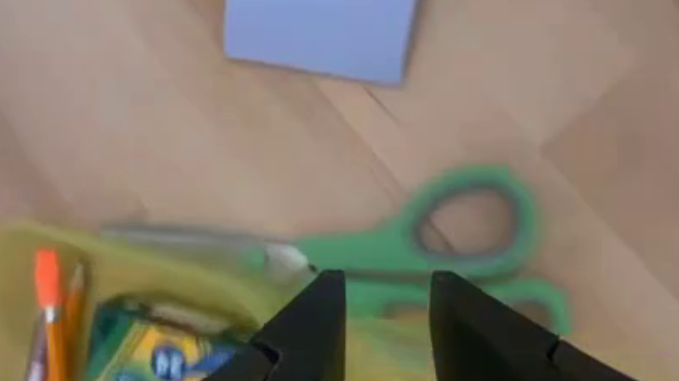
Depth reading at the green-handled scissors near (439, 244)?
A: 15.7 inches
B: 8.1 inches
C: 30.4 inches
B
What is the distance between the green-handled scissors near (439, 244) and the spot at (630, 60), measured point to point?
A: 1.7 inches
B: 7.9 inches
C: 3.6 inches
D: 0.8 inches
C
i need the depth for the spot at (667, 28)
A: 14.8 inches
B: 7.5 inches
C: 29.3 inches
D: 3.8 inches
B
How far away does the spot at (310, 303) sit from the point where this was shot?
A: 5.2 inches
B: 11.9 inches
C: 7.9 inches
D: 3.5 inches
D
Please tell me whether the spot at (630, 60) or the spot at (249, 45) is farther from the camera.
A: the spot at (630, 60)
B: the spot at (249, 45)
B
Checking: how far is the spot at (261, 169) from my camera right now?
A: 15.9 inches
B: 50.4 inches
C: 8.9 inches
D: 28.3 inches
C
